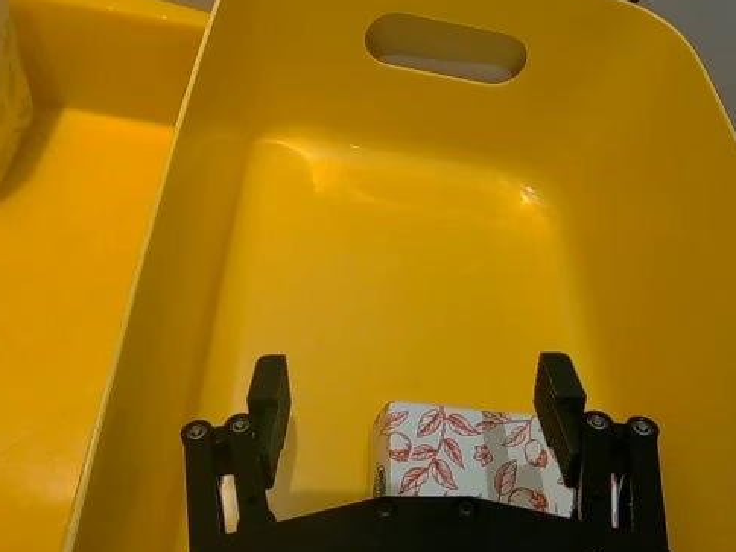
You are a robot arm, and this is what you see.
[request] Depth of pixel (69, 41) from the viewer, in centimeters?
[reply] 27.5cm
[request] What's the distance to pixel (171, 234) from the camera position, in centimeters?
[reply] 17.0cm
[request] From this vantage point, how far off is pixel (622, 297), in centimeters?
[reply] 28.2cm
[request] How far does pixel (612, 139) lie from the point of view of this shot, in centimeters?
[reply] 29.9cm
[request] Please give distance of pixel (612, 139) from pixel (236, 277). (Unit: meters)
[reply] 0.200m
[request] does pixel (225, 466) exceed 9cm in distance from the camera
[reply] yes
